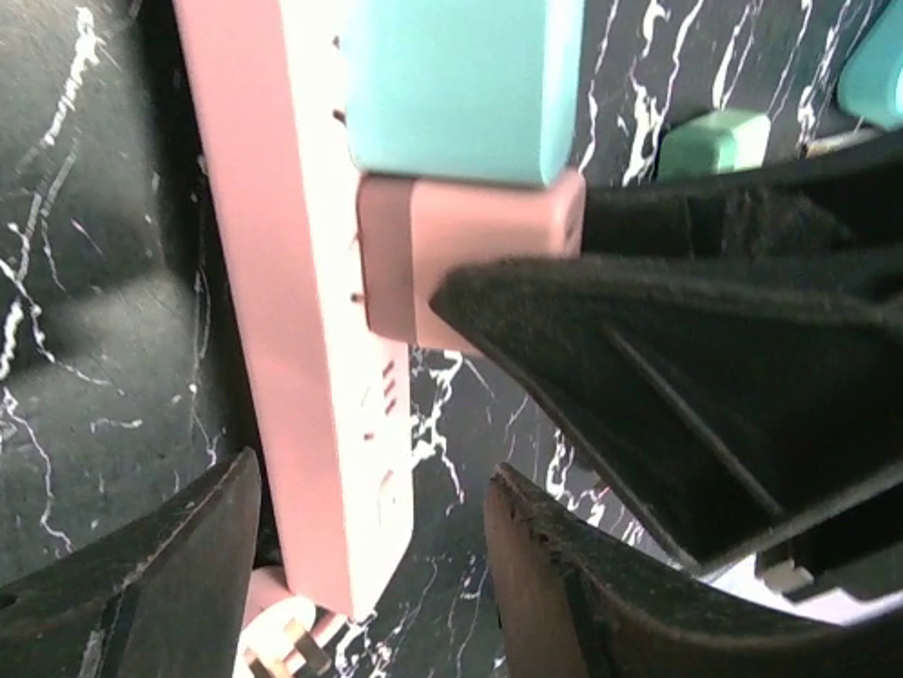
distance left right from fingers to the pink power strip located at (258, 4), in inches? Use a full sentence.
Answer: With respect to the gripper tips, the lateral displacement of the pink power strip located at (258, 4) is 0.8 in to the left.
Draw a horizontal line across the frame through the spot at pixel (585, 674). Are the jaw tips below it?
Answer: No.
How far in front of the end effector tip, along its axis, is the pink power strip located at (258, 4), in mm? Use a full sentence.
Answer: Looking down the gripper's axis, the fingertips are behind the pink power strip located at (258, 4) by 48 mm.
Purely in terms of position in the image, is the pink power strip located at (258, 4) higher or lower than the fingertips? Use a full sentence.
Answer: The pink power strip located at (258, 4) is higher in the image.
